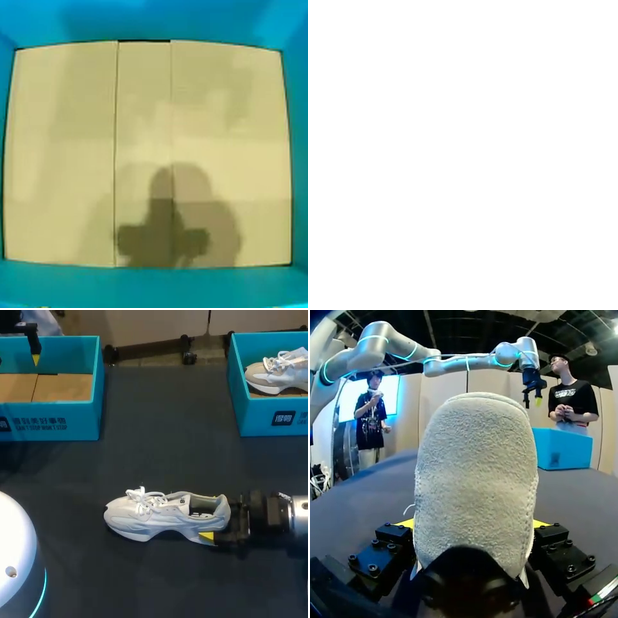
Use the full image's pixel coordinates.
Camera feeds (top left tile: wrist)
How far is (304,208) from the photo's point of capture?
0.30 meters

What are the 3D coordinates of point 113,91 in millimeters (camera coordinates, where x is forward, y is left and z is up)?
(356, 49, 76)

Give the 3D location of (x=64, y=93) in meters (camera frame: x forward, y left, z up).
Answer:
(0.358, 0.110, 0.078)

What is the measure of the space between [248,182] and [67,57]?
274 mm

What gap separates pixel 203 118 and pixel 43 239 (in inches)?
9.39

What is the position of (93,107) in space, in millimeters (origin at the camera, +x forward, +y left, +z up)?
(354, 73, 57)

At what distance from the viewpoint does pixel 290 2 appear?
261mm

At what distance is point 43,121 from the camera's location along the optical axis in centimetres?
35.3

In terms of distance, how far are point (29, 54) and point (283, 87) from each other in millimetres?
335

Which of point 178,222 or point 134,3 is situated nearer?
point 134,3

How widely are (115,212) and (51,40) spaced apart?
0.775 feet

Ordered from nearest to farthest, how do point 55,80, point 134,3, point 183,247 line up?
point 134,3, point 183,247, point 55,80

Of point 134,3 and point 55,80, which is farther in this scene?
point 55,80

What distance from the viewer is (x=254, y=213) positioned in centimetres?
33.1

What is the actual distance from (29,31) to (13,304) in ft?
1.00

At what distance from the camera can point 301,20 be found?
0.29 meters

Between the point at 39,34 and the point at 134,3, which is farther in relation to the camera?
the point at 39,34

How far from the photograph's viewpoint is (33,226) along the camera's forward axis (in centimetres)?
33.5

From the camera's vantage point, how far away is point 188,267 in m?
0.32

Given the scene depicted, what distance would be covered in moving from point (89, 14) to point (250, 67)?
0.669 ft

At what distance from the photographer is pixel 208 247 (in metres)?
0.33

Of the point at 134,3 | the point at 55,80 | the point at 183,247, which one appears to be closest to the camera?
the point at 134,3

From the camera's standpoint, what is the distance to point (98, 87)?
358 mm
